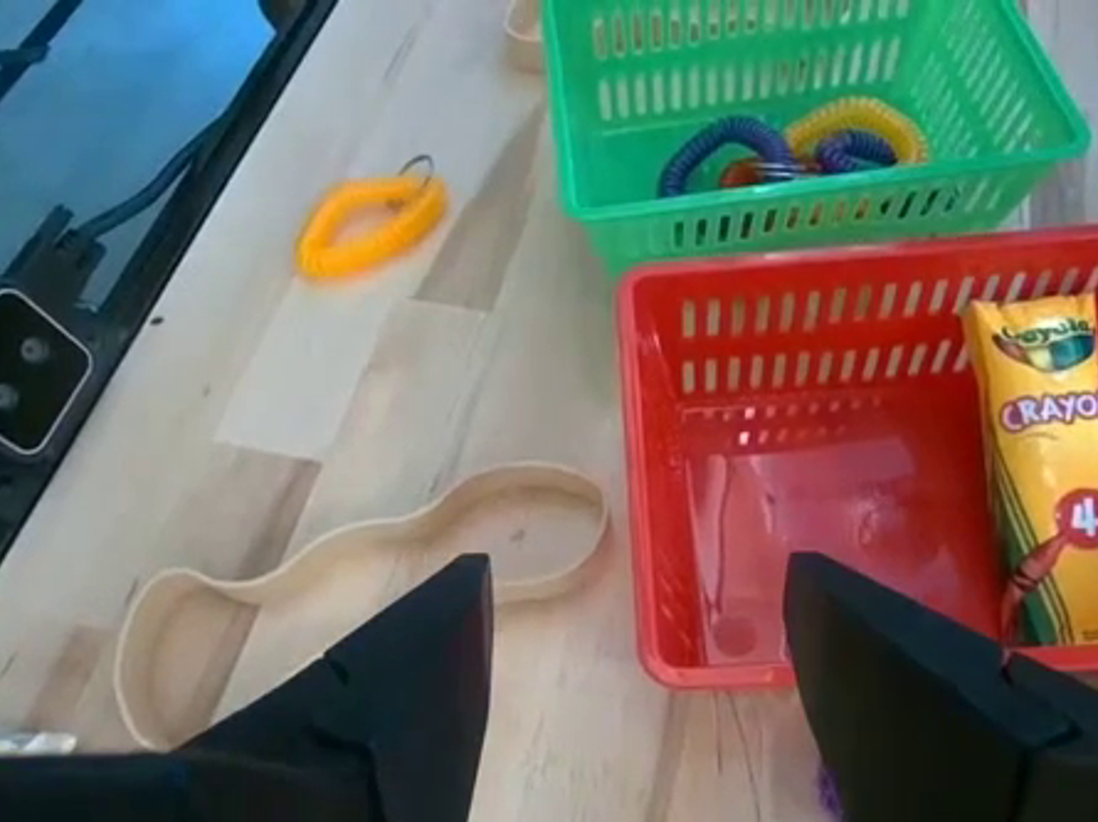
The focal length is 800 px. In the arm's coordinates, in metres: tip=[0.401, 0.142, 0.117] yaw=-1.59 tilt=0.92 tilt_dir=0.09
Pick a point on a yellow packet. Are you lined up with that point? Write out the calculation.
Yellow packet: pixel (1059, 494)
Spot straight below the gripper: (676, 696)
Offset right in the picture ≈ 0.098 m
Offset up in the picture ≈ 0.053 m
Picture right, in the arm's axes = (cos(yaw), sin(yaw)) = (cos(-1.59), sin(-1.59)) = (-0.019, -1.000)
Picture up, in the arm's axes = (-sin(yaw), cos(yaw)) = (1.000, -0.019)
Move = offset right × picture right + offset up × picture up = 0.098 × (-0.019, -1.000) + 0.053 × (1.000, -0.019) = (0.051, -0.099) m
Target = tip + move = (0.401, 0.142) + (0.051, -0.099) = (0.452, 0.043) m
Distance to move = √(0.051² + (-0.099)²) = 0.111 m
Lined up (within 0.02 m)? 0.111 ≥ 0.02, so no
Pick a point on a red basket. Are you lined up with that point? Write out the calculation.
Red basket: pixel (800, 398)
Spot straight below the gripper: (676, 696)
Offset right in the picture ≈ 0.043 m
Offset up in the picture ≈ 0.105 m
Picture right, in the arm's axes = (cos(yaw), sin(yaw)) = (cos(-1.59), sin(-1.59)) = (-0.019, -1.000)
Picture up, in the arm's axes = (-sin(yaw), cos(yaw)) = (1.000, -0.019)
Move = offset right × picture right + offset up × picture up = 0.043 × (-0.019, -1.000) + 0.105 × (1.000, -0.019) = (0.104, -0.045) m
Target = tip + move = (0.401, 0.142) + (0.104, -0.045) = (0.505, 0.097) m
Distance to move = √(0.104² + (-0.045)²) = 0.113 m
Lined up (within 0.02 m)? 0.113 ≥ 0.02, so no
